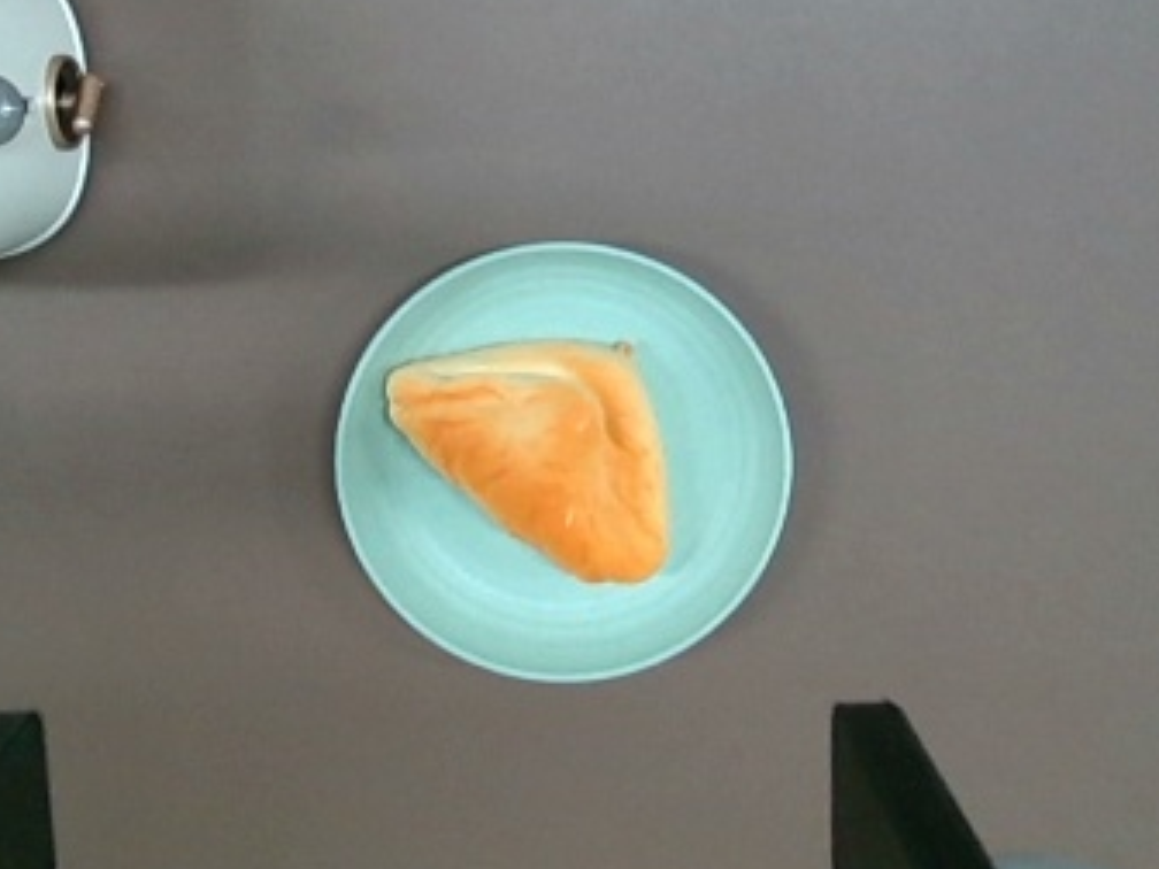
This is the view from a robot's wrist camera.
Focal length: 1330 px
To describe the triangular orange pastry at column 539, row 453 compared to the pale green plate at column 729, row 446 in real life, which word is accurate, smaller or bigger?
smaller
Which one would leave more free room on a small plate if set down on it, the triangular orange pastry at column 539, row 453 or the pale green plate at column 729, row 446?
the triangular orange pastry
